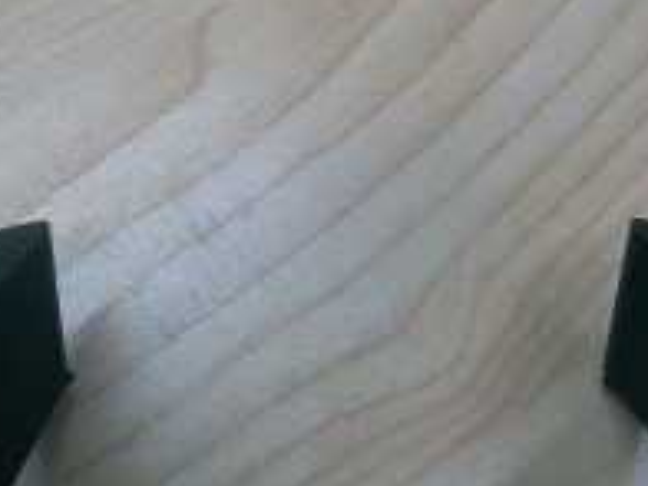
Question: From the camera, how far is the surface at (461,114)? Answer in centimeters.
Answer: Looks like 12.3 cm.

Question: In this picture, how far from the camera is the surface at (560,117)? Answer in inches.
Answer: Roughly 4.9 in.

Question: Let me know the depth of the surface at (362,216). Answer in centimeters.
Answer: The depth is 11.4 cm.

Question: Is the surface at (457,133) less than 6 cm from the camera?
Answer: no

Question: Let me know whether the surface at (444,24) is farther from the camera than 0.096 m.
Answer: yes

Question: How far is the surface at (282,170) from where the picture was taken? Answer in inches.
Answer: I'd estimate 4.6 in.

